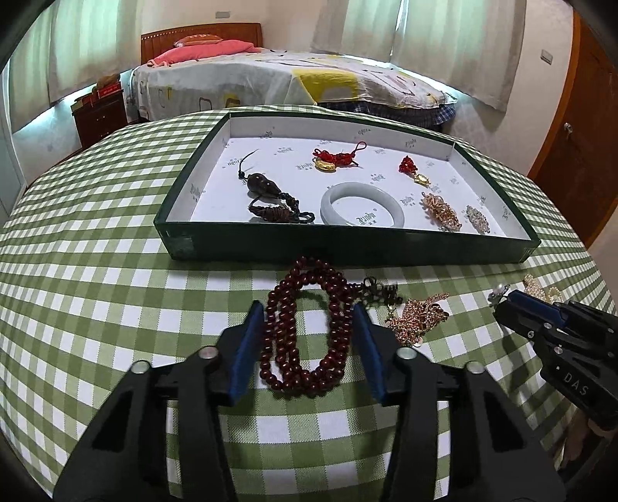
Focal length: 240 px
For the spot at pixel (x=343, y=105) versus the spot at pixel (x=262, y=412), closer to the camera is the spot at pixel (x=262, y=412).
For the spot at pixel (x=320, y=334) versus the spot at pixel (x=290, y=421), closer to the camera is the spot at pixel (x=290, y=421).
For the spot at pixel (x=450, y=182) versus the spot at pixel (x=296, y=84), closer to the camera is the spot at pixel (x=450, y=182).
